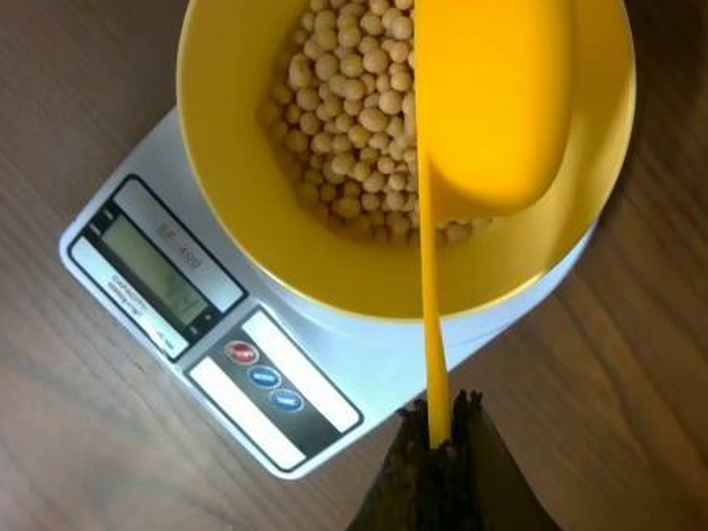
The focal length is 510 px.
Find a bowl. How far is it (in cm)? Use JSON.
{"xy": [359, 277], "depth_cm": 15.9}
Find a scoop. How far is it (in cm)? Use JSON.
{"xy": [492, 35], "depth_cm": 9.8}
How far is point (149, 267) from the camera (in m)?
0.217
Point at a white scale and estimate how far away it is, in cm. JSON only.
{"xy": [302, 372], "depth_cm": 22.1}
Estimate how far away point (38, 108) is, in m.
0.223
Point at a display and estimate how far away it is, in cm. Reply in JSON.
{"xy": [124, 241], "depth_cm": 21.5}
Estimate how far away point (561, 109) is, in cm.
10.7
